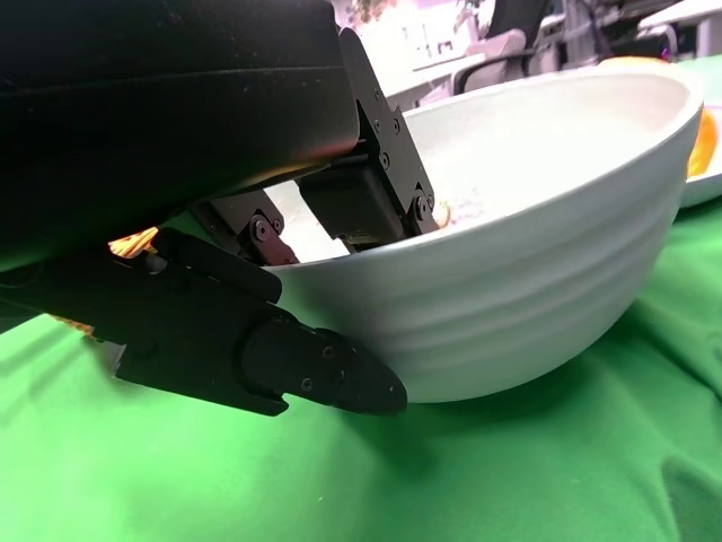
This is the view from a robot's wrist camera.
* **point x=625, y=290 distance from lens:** 0.134 m
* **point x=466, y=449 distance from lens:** 0.166 m
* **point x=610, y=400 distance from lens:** 0.164 m
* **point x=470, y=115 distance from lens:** 0.269 m
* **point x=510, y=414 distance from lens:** 0.174 m
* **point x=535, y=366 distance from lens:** 0.141 m
